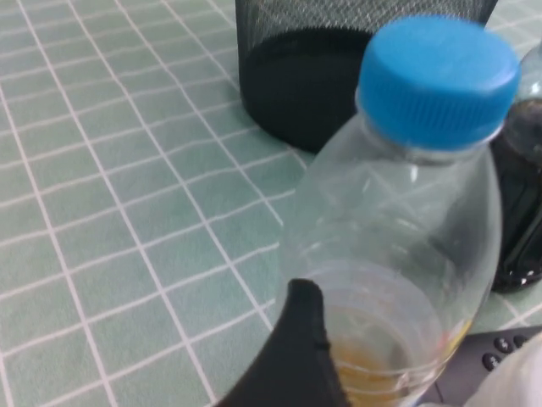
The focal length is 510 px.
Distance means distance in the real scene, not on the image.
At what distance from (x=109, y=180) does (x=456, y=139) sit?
1.062 ft

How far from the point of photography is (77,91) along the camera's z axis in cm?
46.0

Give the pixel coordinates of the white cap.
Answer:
[525,374]

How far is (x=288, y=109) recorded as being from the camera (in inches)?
16.25

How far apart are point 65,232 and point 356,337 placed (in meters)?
0.26

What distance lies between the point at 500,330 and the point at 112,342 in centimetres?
23.3

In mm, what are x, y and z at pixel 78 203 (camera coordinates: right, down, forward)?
(-137, -5, 371)

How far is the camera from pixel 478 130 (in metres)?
0.10

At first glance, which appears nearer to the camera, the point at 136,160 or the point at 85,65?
the point at 136,160

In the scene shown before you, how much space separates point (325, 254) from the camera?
145 millimetres

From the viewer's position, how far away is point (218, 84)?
1.566ft

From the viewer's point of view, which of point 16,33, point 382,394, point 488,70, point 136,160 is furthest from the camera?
point 16,33

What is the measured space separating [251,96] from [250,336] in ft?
0.70

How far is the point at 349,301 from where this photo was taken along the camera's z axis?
0.15 meters

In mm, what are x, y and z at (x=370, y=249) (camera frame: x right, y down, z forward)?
(27, 10, 136)

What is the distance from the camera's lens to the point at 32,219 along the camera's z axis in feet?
1.18

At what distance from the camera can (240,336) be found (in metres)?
0.30

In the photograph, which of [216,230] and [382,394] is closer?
[382,394]
